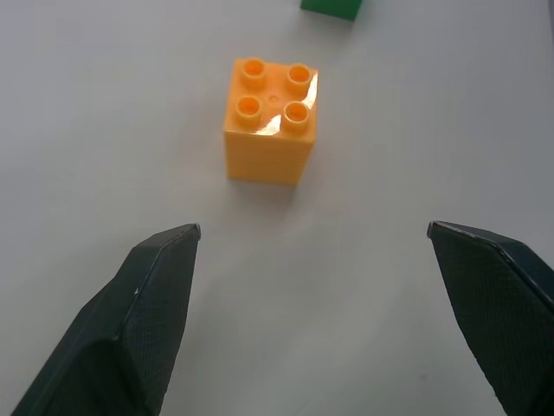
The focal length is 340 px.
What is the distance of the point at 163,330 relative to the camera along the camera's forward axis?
7.0 cm

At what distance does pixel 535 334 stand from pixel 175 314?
7.2 centimetres

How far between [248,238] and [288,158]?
3.6cm

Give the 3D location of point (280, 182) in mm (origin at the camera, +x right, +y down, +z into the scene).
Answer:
(2, -12, 146)

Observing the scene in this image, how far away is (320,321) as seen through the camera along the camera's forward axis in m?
0.126

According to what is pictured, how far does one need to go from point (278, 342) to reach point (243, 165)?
68mm

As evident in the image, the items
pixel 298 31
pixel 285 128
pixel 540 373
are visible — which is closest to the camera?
pixel 540 373

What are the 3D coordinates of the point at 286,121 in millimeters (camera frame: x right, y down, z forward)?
(3, -29, 114)

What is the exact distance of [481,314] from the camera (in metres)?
0.076

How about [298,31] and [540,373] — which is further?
[298,31]

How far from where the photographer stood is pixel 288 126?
0.114 metres

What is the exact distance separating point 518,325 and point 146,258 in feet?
0.243

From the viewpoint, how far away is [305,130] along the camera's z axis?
117mm

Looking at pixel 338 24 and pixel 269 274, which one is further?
pixel 338 24

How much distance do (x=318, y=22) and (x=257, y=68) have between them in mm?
80

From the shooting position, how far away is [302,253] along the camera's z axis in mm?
137

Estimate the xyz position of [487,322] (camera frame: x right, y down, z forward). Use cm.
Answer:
(4.6, 2.5, 7.3)

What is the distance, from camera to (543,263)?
67 mm

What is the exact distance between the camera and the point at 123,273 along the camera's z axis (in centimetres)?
6.5

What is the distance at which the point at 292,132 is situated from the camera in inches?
4.59

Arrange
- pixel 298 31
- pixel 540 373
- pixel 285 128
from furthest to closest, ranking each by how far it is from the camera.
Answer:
pixel 298 31 → pixel 285 128 → pixel 540 373

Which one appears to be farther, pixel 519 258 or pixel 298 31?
pixel 298 31
